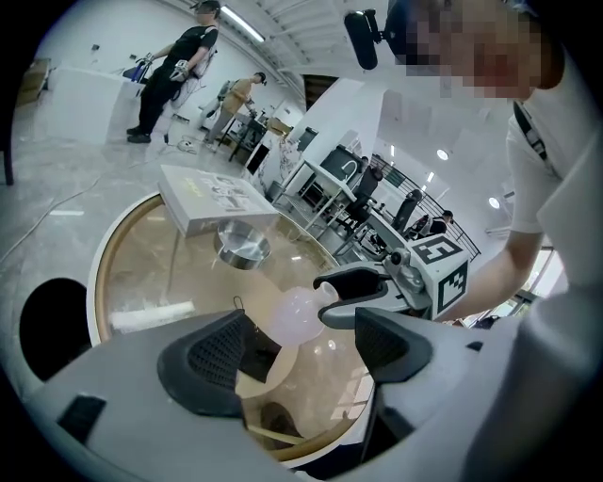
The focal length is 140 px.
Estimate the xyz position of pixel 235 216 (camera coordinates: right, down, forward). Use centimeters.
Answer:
(-13.3, -5.1, 26.5)

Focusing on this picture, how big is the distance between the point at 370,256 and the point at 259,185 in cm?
173.6

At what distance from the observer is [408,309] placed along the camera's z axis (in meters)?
0.12

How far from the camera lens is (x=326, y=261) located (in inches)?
20.65

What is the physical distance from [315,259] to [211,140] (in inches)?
123.37

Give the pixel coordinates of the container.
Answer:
[300, 316]

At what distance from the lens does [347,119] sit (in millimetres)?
1756

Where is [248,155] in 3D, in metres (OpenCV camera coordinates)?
(-1.155, -1.863, 2.684)

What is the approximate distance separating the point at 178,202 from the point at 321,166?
227.7cm

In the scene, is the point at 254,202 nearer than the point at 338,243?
Yes

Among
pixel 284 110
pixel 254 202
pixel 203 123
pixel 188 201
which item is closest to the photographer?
pixel 188 201

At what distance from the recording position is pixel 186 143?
4.985 feet

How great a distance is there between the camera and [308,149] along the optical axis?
191.8 cm

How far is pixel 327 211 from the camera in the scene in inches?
87.76

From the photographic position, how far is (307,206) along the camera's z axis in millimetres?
2077

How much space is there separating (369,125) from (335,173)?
2.81 meters

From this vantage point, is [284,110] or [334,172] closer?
[334,172]

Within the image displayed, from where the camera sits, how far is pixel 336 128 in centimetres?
178.3
